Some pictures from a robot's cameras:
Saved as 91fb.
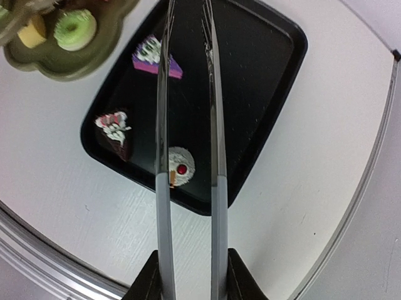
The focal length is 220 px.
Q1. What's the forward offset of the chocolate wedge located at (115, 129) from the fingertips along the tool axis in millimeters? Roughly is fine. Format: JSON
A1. {"estimate_mm": 189}

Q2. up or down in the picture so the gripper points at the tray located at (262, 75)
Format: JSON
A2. {"estimate": "up"}

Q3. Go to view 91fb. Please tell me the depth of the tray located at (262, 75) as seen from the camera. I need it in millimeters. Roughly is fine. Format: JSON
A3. {"estimate_mm": 313}

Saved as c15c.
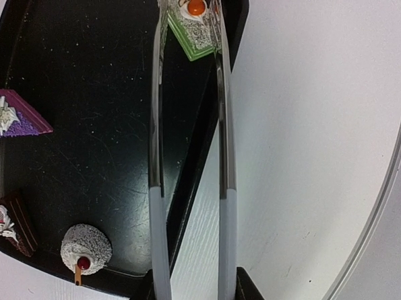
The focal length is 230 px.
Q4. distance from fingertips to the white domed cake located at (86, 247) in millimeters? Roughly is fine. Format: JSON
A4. {"estimate_mm": 153}

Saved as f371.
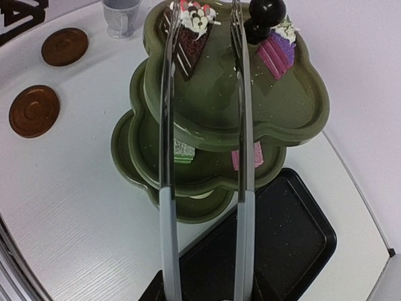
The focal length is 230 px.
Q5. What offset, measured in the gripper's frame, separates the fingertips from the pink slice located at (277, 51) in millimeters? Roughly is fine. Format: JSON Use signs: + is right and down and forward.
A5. {"right_mm": 65, "down_mm": -95, "forward_mm": 163}

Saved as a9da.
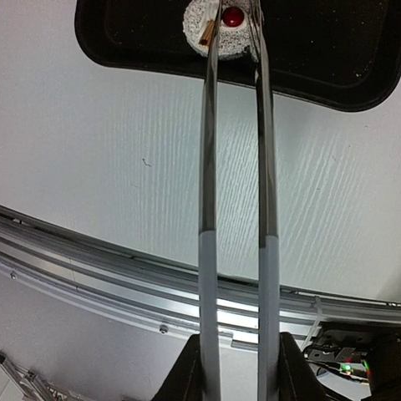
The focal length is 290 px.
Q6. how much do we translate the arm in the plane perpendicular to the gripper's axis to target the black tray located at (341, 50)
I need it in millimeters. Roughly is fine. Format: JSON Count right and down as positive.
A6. {"right_mm": 74, "down_mm": -106}

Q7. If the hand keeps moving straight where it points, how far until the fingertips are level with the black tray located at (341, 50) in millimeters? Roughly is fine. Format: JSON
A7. {"estimate_mm": 150}

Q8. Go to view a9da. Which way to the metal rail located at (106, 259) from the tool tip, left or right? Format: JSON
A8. {"estimate": "left"}

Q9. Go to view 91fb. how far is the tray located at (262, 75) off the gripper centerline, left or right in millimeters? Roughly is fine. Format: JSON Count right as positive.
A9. {"right_mm": 108}

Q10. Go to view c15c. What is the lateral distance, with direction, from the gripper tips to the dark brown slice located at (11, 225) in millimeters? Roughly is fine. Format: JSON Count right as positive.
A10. {"right_mm": -190}

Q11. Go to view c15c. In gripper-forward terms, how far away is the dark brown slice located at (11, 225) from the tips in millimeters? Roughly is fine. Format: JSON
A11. {"estimate_mm": 72}

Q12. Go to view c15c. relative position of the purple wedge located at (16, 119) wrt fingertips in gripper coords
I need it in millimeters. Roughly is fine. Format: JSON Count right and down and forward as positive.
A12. {"right_mm": -160, "down_mm": -51, "forward_mm": 103}

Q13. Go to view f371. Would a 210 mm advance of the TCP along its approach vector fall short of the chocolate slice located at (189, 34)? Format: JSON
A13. {"estimate": false}

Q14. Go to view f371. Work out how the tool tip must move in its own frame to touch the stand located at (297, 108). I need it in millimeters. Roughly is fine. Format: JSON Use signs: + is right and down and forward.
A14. {"right_mm": 85, "down_mm": -42, "forward_mm": 150}

